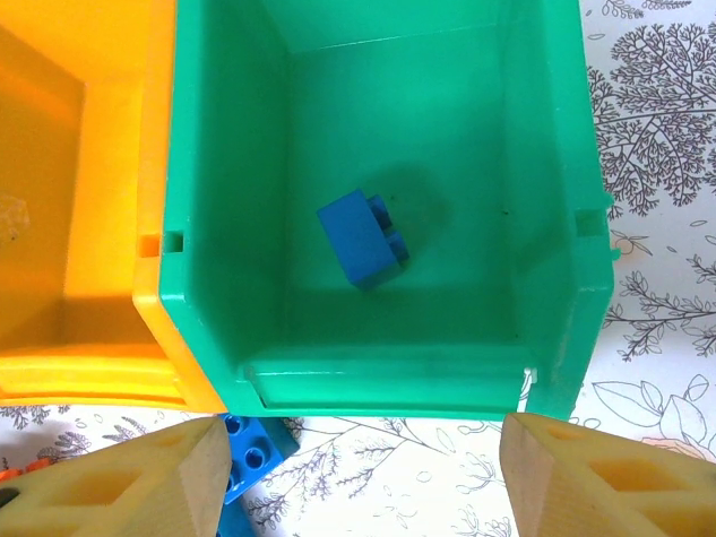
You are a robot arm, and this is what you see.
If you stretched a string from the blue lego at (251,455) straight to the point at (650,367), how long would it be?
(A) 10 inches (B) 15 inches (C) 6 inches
C

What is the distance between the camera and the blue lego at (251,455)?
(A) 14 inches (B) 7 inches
B

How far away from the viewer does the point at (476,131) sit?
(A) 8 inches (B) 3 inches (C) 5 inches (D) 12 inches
A

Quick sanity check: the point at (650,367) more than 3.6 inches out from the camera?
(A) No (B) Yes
B

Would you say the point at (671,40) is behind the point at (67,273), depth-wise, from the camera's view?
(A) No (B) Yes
A

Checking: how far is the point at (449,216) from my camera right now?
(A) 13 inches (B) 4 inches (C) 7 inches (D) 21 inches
C

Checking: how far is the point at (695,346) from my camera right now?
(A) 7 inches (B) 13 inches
A

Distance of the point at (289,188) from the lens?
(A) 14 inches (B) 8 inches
B

